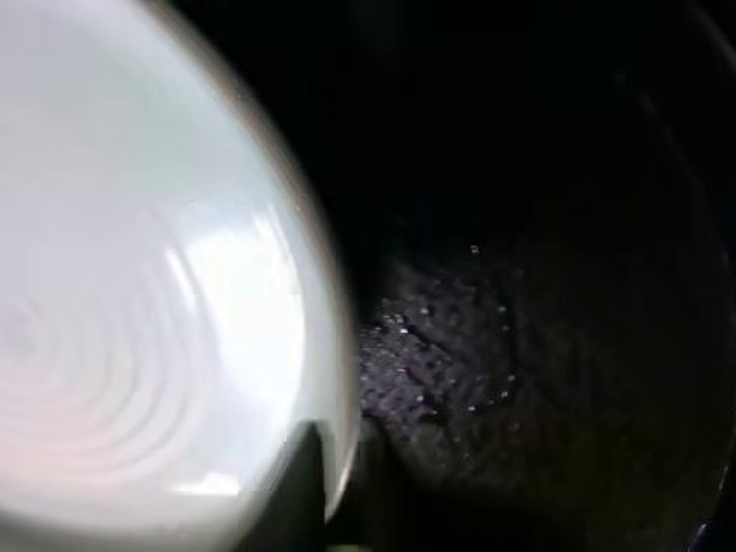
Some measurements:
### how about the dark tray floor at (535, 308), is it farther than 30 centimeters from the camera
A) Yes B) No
B)

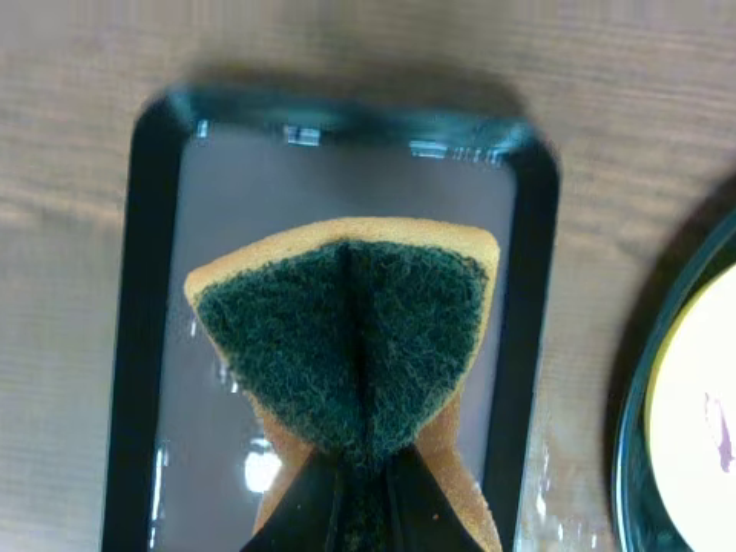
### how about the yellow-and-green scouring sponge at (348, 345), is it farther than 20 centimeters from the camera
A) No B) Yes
A)

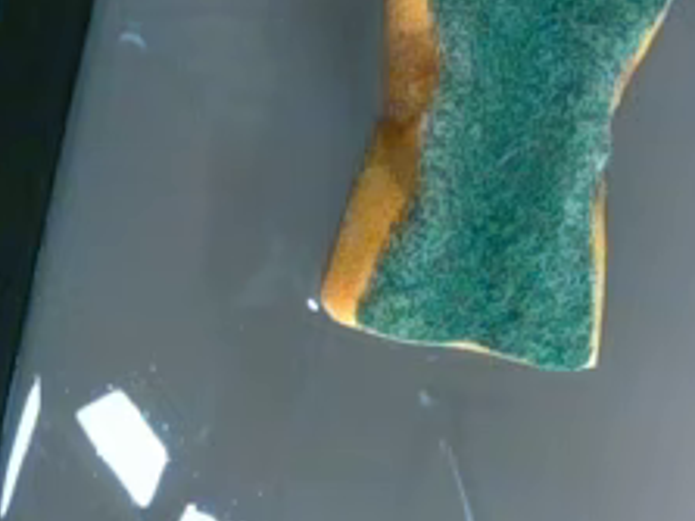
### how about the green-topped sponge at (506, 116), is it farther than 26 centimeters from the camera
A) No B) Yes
A)

